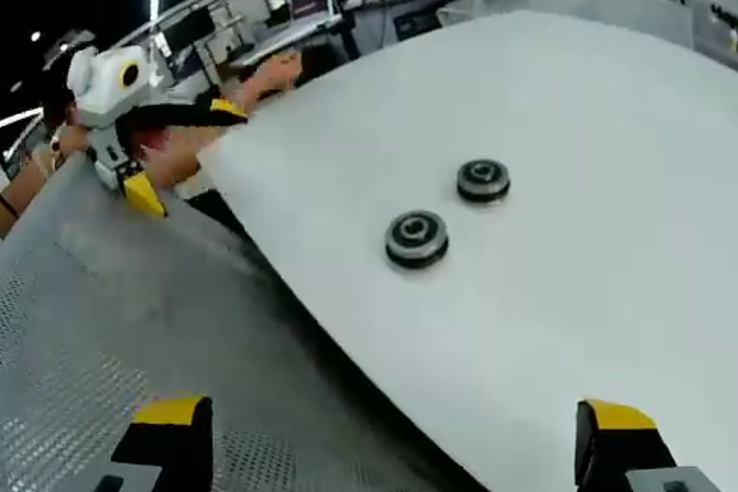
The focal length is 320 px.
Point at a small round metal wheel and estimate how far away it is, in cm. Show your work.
Pixel: (418, 231)
Opposite edges: (386, 240), (447, 240)
Size in the image = 447 - 386 = 61 px
Physical size ≈ 4.1 cm
Depth = focal length * physical size / size in the image = 320 * 4.1 / 61 = 21.5 cm
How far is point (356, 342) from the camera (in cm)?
18.6
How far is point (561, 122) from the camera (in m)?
0.29
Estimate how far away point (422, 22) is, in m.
1.83
